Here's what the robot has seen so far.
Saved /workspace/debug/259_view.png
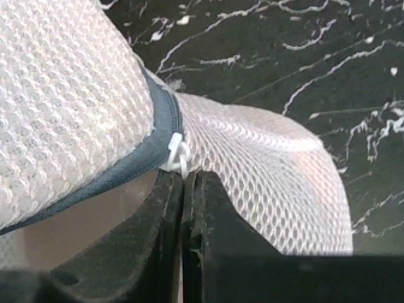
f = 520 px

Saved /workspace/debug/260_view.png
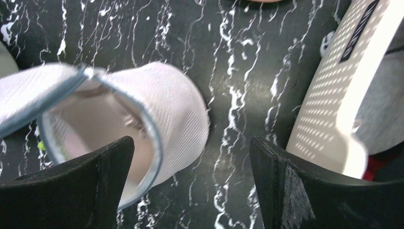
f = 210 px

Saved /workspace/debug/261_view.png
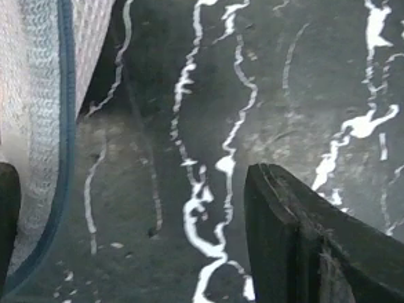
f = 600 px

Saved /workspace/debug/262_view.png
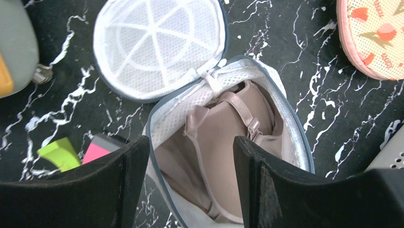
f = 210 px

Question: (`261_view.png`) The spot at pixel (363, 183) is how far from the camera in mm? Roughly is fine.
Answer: 251 millimetres

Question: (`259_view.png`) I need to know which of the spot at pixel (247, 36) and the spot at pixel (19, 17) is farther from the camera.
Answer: the spot at pixel (247, 36)

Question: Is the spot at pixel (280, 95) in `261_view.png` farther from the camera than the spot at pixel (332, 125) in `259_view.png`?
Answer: no

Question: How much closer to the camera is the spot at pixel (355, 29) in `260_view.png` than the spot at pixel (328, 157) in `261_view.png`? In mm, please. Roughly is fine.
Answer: 64 millimetres

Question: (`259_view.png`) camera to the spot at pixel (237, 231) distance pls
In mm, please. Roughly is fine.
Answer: 96 millimetres

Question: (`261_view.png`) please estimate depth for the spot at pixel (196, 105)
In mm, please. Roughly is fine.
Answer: 238 millimetres

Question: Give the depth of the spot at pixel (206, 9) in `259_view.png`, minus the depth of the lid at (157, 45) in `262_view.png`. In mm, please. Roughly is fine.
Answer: 136 millimetres

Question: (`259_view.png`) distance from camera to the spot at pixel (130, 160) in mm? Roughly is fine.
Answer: 141 millimetres

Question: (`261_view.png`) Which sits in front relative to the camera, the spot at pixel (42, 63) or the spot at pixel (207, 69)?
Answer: the spot at pixel (42, 63)

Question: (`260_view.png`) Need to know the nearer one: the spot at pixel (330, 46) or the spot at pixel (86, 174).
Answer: the spot at pixel (86, 174)

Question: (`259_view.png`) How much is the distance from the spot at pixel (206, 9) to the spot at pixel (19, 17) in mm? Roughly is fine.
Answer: 230 millimetres

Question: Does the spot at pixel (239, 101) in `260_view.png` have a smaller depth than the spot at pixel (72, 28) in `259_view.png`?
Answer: no

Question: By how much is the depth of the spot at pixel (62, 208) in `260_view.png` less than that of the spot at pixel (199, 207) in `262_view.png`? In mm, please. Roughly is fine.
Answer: 99 millimetres

